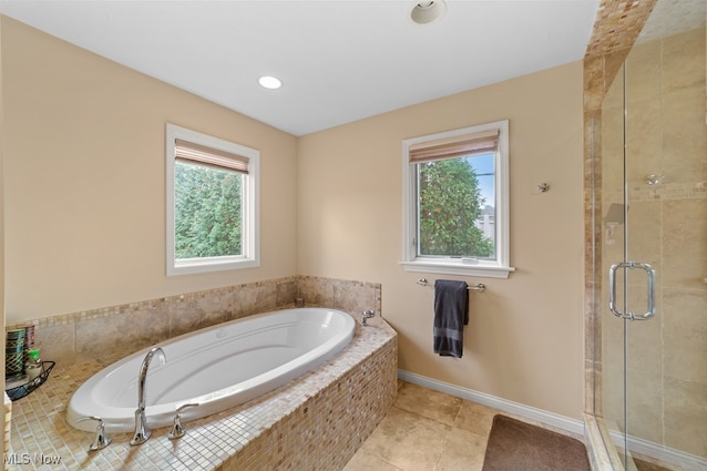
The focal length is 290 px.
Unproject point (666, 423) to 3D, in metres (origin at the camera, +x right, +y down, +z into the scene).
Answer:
(1.64, 0.99, 1.51)

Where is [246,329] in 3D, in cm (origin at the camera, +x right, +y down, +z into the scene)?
(-87, 77, 236)

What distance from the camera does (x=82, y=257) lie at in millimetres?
1733

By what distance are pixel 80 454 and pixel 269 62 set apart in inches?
83.3

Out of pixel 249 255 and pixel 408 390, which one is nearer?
pixel 408 390

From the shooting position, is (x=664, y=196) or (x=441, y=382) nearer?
(x=664, y=196)

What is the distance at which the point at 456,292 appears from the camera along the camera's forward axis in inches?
83.7

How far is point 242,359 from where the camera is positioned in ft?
7.44

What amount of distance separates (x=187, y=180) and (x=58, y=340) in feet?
4.22

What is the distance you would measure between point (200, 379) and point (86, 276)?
0.97 metres

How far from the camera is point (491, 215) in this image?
7.13 ft

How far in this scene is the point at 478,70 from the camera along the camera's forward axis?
1922 mm

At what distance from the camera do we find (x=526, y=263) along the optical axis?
6.47 ft

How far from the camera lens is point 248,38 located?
5.35 ft

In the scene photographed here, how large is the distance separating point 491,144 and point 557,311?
1215mm

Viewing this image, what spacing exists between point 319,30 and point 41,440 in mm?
2211

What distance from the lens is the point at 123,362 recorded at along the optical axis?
1.65 meters

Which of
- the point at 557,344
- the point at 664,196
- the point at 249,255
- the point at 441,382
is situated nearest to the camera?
the point at 664,196

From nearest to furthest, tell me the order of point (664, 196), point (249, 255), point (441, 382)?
point (664, 196) < point (441, 382) < point (249, 255)

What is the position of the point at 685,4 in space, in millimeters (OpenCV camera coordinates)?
(1483, -1029, 1293)

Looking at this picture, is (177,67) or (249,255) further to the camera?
(249,255)

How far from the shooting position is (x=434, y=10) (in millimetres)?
1449

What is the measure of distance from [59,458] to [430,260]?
7.36ft
